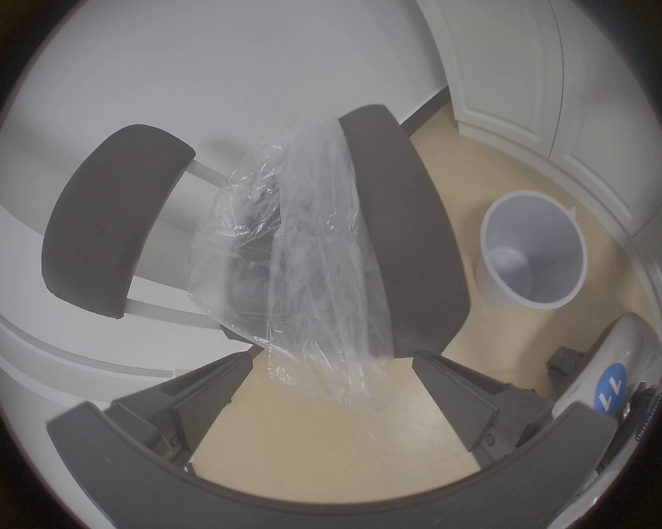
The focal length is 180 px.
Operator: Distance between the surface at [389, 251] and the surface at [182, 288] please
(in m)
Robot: approx. 0.525 metres
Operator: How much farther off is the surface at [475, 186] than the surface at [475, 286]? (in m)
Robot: approx. 0.066 metres
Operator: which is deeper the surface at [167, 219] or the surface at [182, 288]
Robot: the surface at [167, 219]
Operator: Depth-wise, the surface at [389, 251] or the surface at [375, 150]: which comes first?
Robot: the surface at [389, 251]
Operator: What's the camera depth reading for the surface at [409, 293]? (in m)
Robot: approx. 0.125 metres
